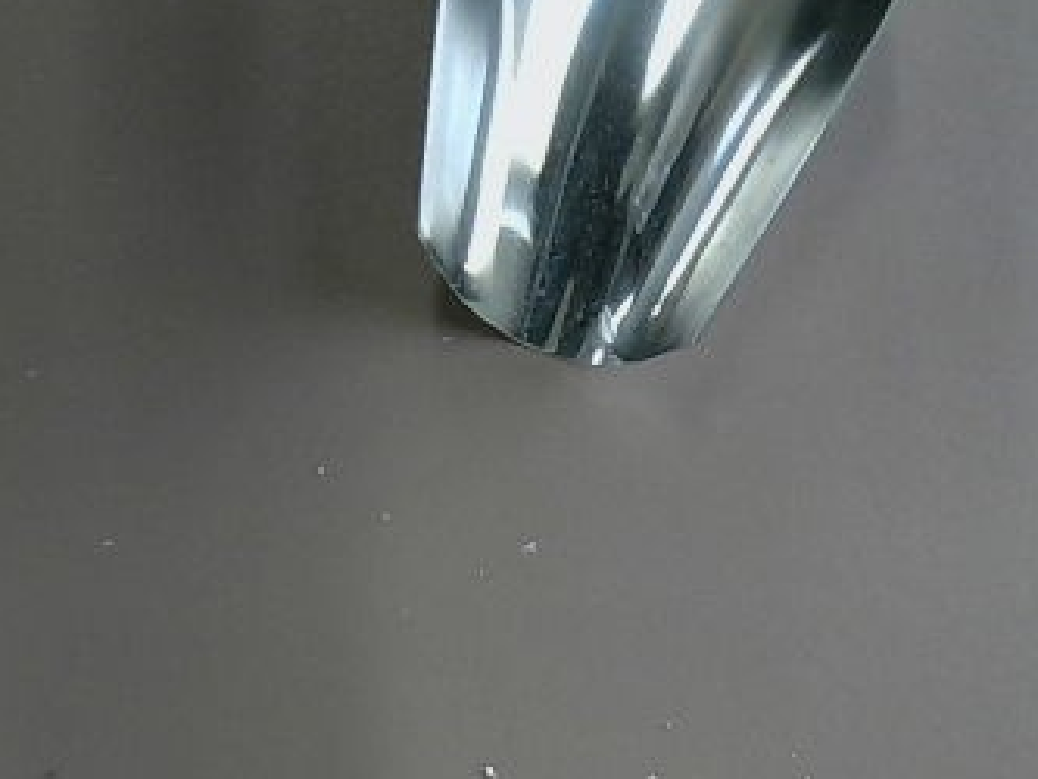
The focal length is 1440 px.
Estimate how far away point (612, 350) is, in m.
0.327
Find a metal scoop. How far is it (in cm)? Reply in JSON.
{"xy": [656, 23], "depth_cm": 31.4}
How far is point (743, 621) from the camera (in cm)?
34.6
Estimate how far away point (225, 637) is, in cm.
34.6
